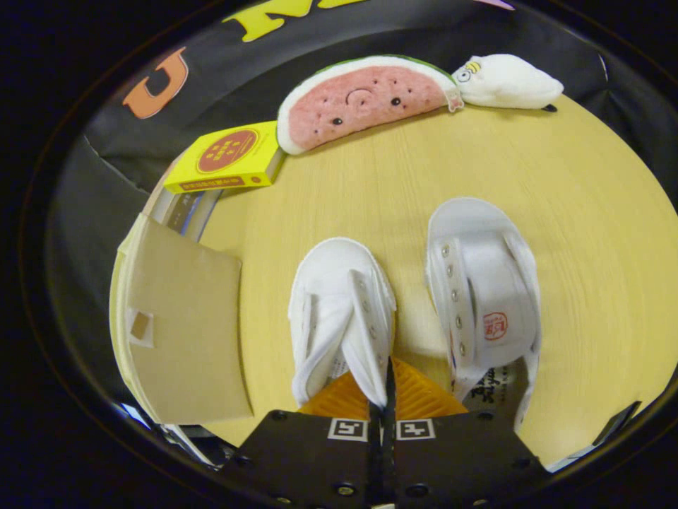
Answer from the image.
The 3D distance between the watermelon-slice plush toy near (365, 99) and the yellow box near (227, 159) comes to 10.6in.
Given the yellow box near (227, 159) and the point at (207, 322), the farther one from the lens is the yellow box near (227, 159).
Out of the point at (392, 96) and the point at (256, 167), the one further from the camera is the point at (256, 167).
